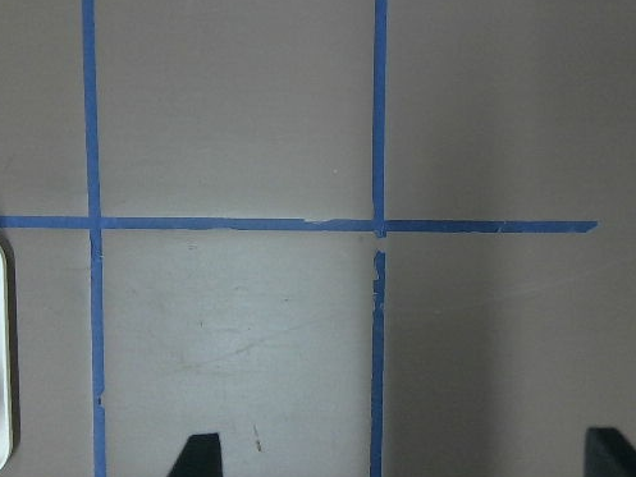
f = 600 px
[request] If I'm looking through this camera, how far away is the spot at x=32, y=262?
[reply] Approximately 52.2 cm.
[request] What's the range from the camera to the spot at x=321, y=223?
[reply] Approximately 50.4 cm.
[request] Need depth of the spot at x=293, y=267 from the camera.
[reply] Approximately 51.1 cm.
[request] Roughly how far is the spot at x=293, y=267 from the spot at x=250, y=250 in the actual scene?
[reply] Approximately 4.0 cm.
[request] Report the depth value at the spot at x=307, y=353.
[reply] Approximately 52.0 cm.
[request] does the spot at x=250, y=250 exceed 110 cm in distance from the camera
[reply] No.
